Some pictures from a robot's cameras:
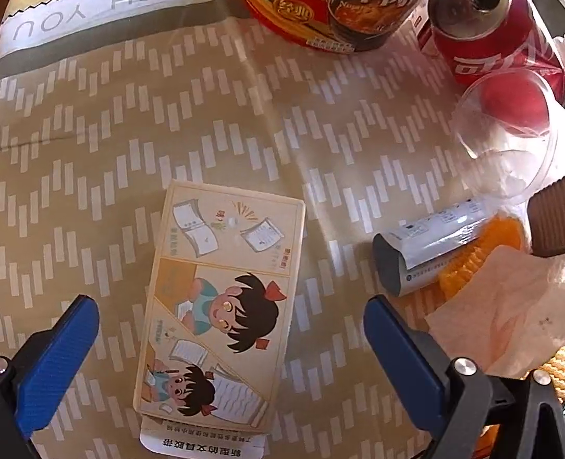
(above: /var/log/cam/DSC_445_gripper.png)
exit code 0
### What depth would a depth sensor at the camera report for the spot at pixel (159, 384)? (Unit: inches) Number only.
4.2

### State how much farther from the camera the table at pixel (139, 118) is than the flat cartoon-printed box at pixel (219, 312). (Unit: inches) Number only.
0.8

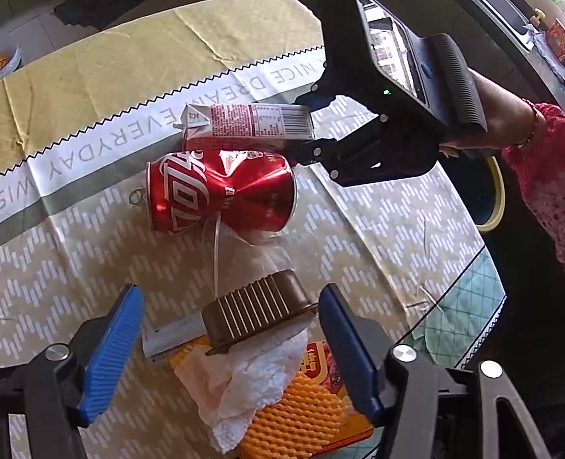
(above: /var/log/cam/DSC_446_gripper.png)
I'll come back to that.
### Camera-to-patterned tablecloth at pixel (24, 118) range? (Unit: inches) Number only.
9.5

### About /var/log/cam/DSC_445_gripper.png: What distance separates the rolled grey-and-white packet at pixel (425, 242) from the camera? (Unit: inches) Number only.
5.2

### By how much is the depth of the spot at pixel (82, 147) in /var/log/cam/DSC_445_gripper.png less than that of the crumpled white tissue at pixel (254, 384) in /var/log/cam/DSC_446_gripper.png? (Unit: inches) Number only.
2.2

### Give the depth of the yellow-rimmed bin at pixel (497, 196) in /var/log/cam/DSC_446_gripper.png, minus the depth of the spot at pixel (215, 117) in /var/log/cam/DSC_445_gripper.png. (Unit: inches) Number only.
13.8

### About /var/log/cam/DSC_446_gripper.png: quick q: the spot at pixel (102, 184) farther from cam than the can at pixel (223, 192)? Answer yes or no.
Yes.

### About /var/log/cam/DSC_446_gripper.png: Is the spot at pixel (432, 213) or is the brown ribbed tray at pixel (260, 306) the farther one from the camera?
spot at pixel (432, 213)

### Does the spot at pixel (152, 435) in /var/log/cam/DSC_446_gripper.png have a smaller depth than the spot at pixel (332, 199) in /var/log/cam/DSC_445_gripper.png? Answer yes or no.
No.

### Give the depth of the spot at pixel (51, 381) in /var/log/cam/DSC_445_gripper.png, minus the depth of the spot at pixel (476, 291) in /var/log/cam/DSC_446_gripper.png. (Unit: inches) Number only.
-11.1

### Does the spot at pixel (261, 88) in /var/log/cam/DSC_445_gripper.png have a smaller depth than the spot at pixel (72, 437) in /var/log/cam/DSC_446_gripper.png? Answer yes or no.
No.

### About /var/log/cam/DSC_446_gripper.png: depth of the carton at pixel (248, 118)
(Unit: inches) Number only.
10.0

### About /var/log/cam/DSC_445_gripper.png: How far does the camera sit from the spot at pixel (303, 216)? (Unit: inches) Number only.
5.1

